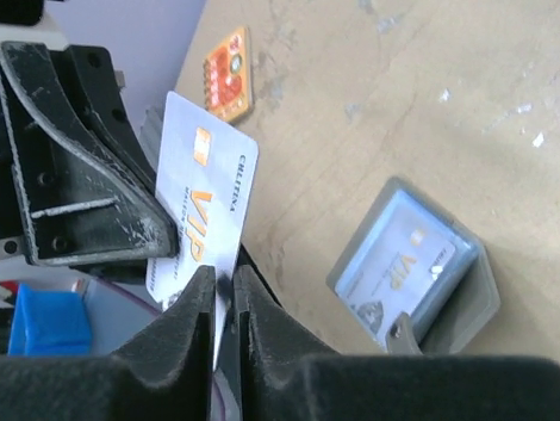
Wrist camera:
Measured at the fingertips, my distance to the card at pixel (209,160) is 1.4 inches.
